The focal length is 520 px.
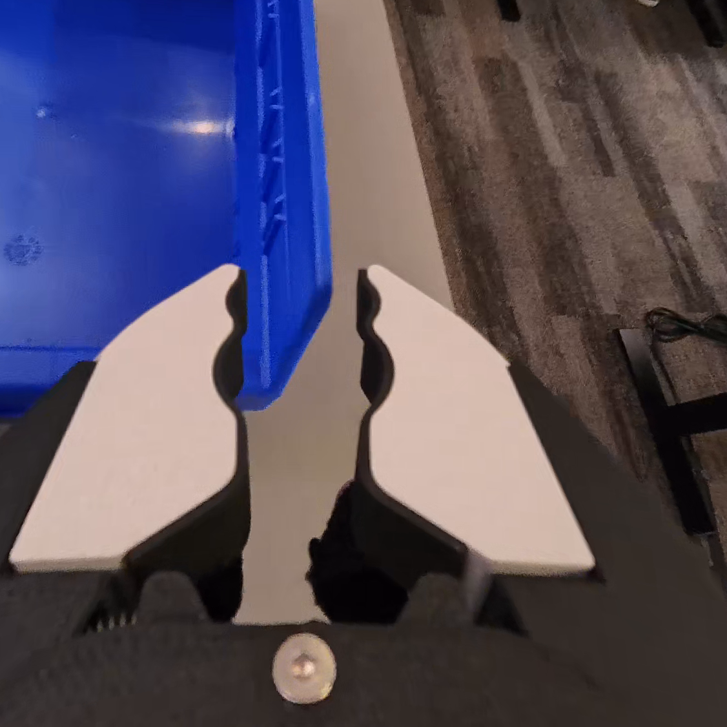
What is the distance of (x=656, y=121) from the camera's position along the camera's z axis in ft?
6.590

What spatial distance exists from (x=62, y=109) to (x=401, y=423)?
25.0 centimetres

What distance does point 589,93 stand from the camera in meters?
1.939

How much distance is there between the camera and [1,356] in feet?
0.459

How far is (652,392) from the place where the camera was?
1547mm

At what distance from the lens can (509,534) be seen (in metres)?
0.071

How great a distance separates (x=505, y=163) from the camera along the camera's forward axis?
168.7cm

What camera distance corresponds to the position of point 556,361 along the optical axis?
1523 millimetres

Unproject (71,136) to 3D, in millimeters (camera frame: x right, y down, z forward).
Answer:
(-142, -111, 226)

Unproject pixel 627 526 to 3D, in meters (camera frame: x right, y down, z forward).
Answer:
(0.033, 0.020, 0.074)

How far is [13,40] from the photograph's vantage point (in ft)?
0.751

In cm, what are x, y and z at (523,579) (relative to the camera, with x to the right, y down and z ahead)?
(1.8, 2.5, 6.7)

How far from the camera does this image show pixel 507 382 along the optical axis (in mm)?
95

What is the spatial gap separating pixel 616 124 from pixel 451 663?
7.486 feet

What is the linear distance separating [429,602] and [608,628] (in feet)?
0.063
